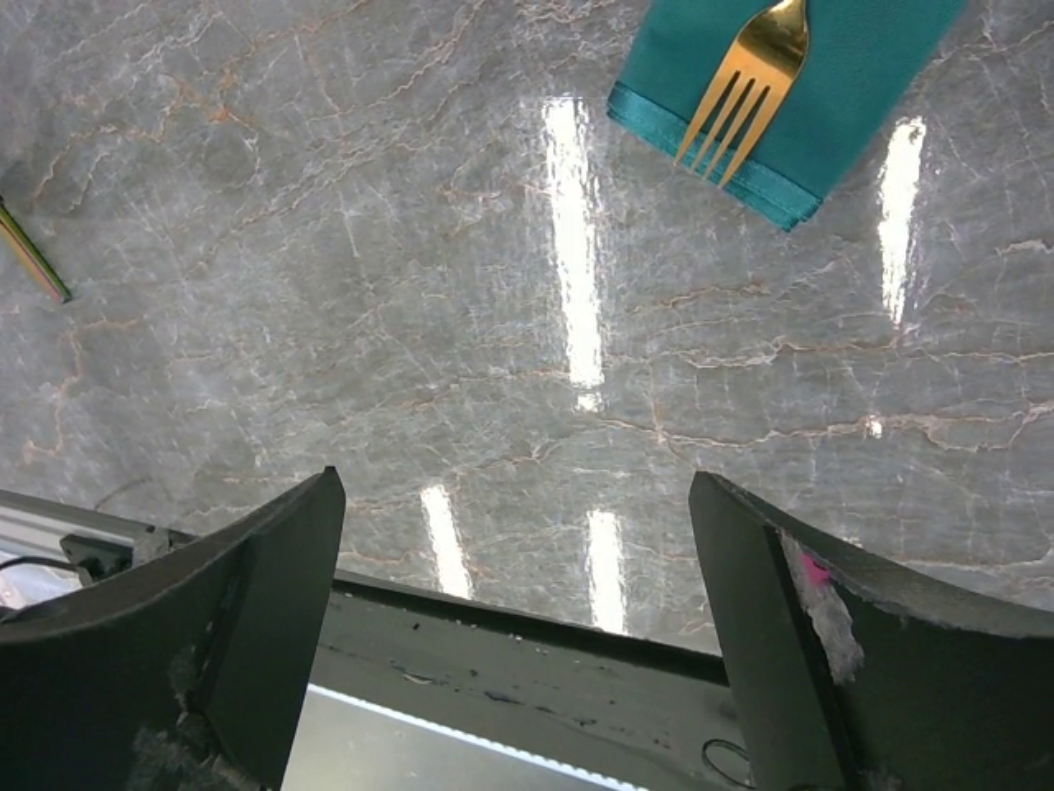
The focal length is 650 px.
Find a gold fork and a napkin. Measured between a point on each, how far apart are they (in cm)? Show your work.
Gold fork: pixel (763, 61), depth: about 21.0 cm
Napkin: pixel (868, 45), depth: about 19.6 cm
Difference in the image plane: about 2.7 cm
Depth difference = 21.0 - 19.6 = 1.4 cm
Straight-line distance = sqrt(difference in the image plane^2 + depth difference^2) = sqrt(2.7^2 + 1.4^2) = 3.0 cm
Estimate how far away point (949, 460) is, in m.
0.26
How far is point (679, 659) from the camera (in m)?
0.37
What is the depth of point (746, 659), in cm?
11.3
